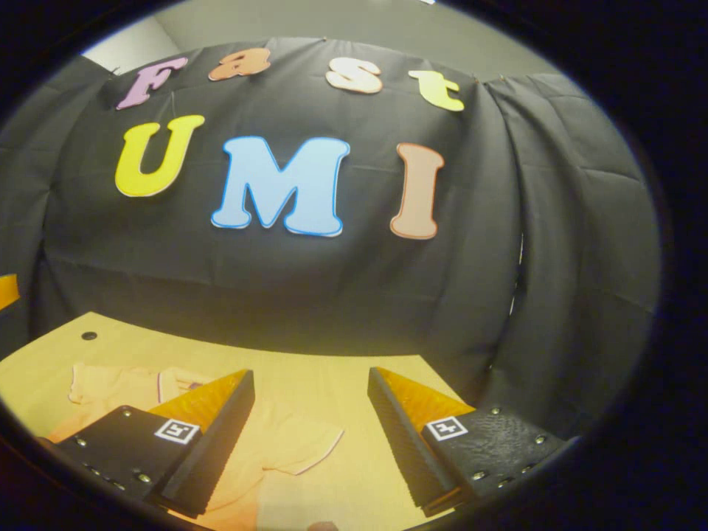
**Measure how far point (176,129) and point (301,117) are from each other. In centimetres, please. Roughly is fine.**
I'd say 41 cm.

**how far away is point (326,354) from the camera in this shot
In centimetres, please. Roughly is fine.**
Point (326,354) sits about 65 cm away.

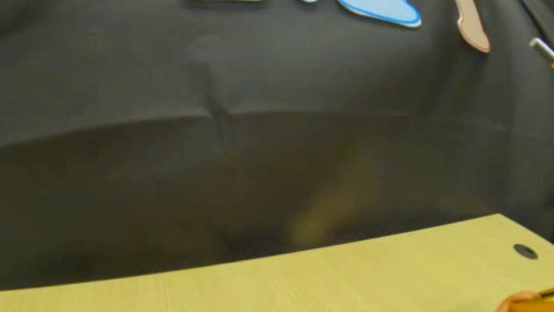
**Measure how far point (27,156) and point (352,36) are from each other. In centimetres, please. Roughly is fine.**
I'd say 48 cm.

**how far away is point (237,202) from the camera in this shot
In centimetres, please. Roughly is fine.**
Point (237,202) sits about 42 cm away.

